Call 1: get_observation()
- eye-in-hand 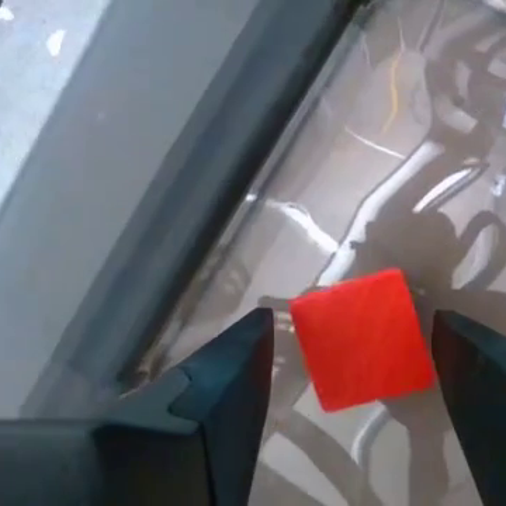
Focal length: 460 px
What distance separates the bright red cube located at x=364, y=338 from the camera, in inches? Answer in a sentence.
Its depth is about 4.2 inches.
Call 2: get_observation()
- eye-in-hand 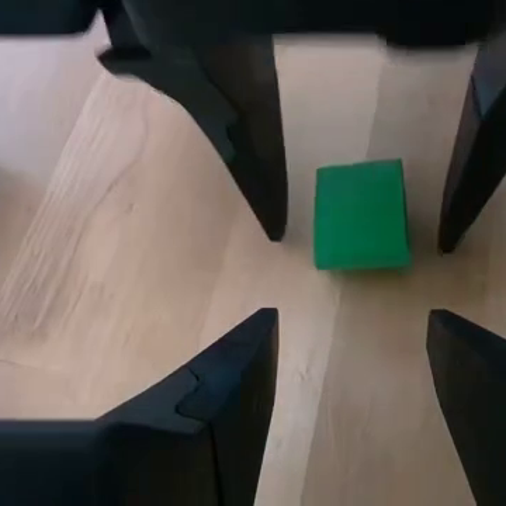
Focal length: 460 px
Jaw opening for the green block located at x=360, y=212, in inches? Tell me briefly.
Around 1.1 inches, I'd say.
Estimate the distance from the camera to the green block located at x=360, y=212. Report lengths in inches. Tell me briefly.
About 5.6 inches from the camera.
